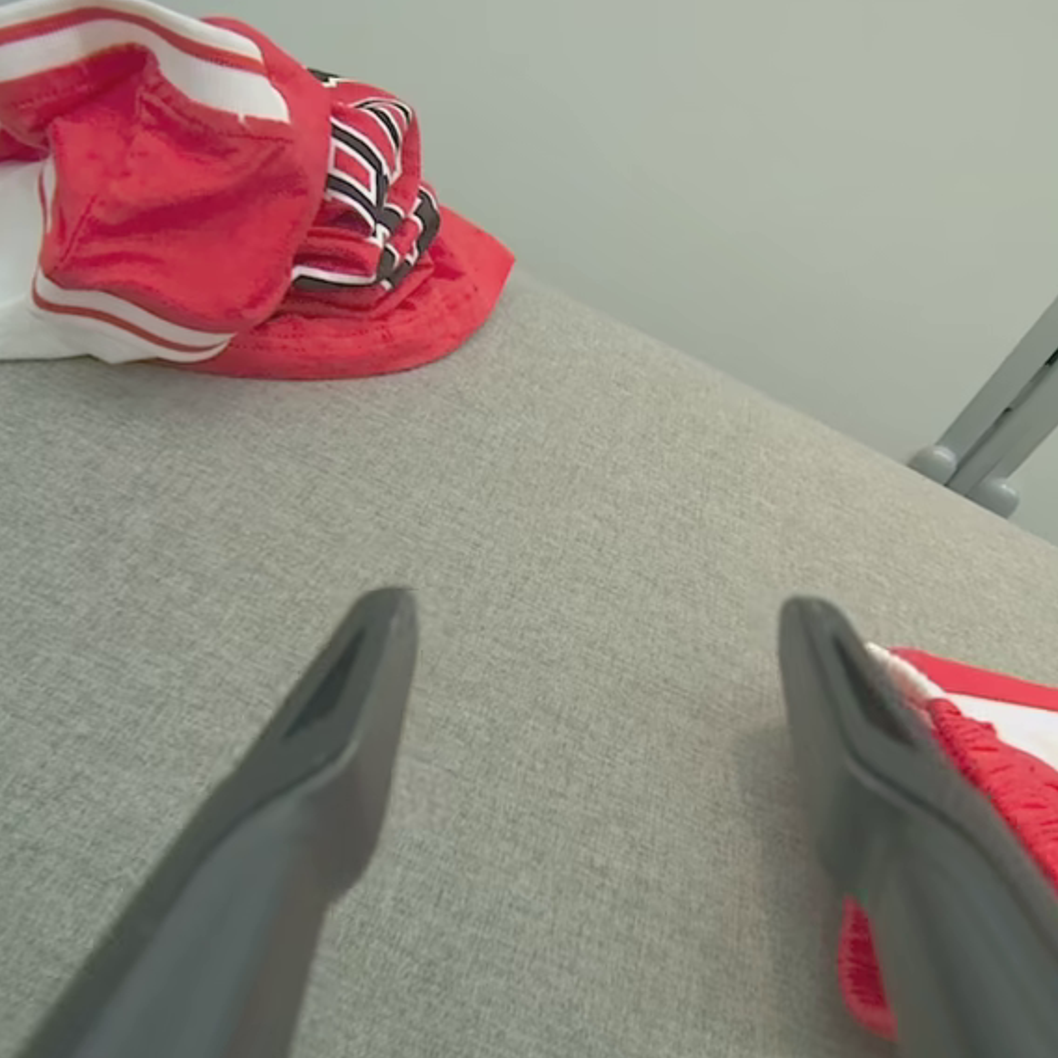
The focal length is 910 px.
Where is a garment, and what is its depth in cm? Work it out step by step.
Location: (176, 211)
Endpoints: (123, 360), (144, 1)
Span in the image = sqrt((144 - 123)^2 + (360 - 1)^2) = 360 px
Real span ≈ 8.8 cm
Distance from the camera = focal length * real span / span in the image = 910 * 8.8 / 360 = 22.2 cm
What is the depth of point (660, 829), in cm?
23.1
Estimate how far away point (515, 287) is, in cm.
42.1
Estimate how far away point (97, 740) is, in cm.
19.3
